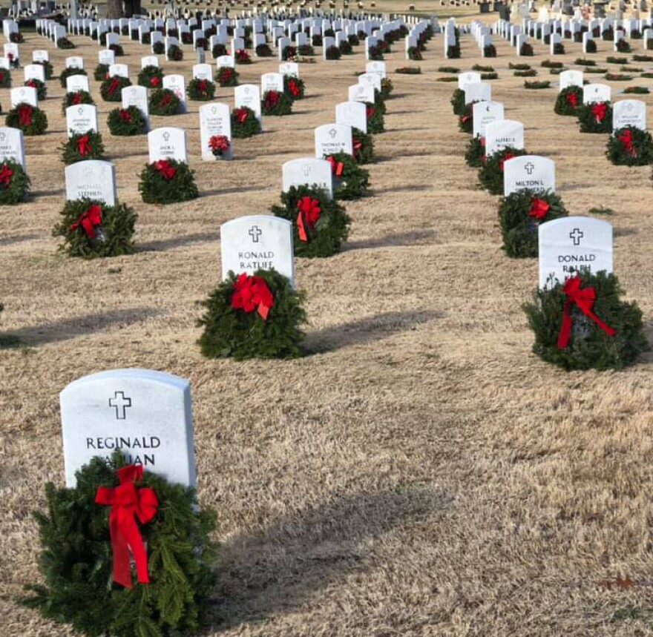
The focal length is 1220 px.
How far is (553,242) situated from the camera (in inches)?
363

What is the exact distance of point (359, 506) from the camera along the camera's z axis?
21.7ft

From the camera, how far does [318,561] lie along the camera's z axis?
235 inches

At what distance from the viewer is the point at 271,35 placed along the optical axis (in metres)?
53.1

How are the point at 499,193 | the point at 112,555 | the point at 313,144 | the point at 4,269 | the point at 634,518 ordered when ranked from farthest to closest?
the point at 313,144
the point at 499,193
the point at 4,269
the point at 634,518
the point at 112,555

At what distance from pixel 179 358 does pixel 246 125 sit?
14715mm

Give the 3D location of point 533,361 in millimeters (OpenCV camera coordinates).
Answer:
(1546, 322, 9156)

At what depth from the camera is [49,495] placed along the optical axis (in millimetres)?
5305

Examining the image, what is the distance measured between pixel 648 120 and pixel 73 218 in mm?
15303

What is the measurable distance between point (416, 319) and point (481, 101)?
1305 cm

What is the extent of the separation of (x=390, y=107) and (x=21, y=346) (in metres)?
19.9

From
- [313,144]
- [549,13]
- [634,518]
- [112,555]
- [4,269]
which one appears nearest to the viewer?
[112,555]

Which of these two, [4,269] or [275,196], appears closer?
[4,269]

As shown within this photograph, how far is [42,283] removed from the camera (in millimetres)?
12656

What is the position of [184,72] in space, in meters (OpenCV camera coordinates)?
(-4.59, -7.96, 39.53)

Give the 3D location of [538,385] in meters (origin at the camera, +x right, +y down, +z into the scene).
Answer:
(1.49, 0.47, 8.60)

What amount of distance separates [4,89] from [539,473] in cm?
2941

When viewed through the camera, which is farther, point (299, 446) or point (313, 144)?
point (313, 144)

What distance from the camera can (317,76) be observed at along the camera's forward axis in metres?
36.8

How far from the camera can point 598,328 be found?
890 centimetres

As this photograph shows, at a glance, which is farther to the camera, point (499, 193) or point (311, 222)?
point (499, 193)

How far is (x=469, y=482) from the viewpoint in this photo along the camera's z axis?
6906 mm

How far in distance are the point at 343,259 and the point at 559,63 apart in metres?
28.5
